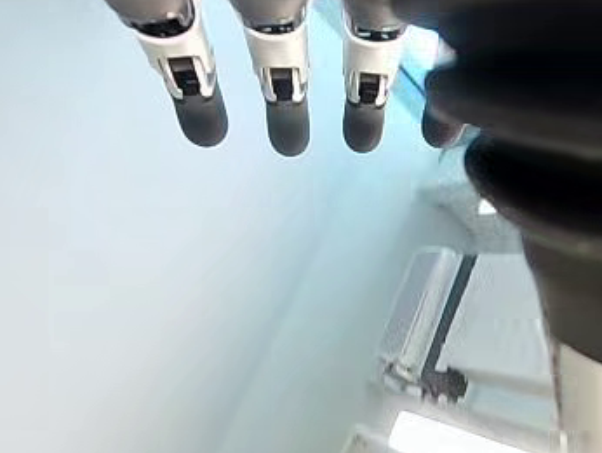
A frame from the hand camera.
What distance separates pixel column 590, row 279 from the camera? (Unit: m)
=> About 0.065m
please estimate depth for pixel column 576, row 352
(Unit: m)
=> About 0.076m
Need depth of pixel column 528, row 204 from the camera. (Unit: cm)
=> About 6.3cm
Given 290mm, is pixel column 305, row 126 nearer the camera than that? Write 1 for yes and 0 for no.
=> 1
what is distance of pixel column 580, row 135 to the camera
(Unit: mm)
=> About 48mm
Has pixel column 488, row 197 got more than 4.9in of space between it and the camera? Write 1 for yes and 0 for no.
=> 0
